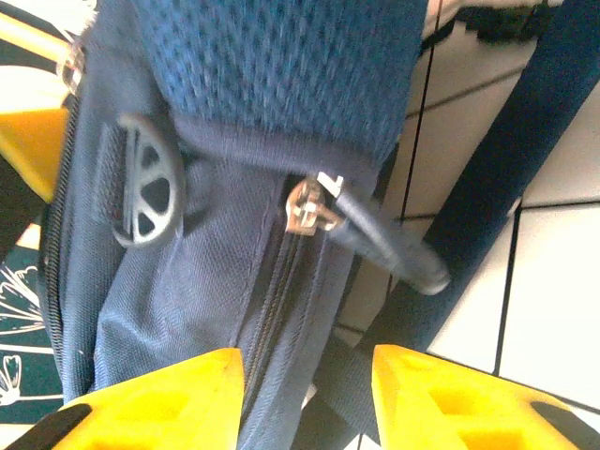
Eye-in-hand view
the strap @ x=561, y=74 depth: 212 mm
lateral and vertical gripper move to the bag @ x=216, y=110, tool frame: Left: 21 mm and up: 59 mm
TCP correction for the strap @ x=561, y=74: Right: 149 mm and up: 58 mm
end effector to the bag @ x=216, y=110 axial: 18 mm
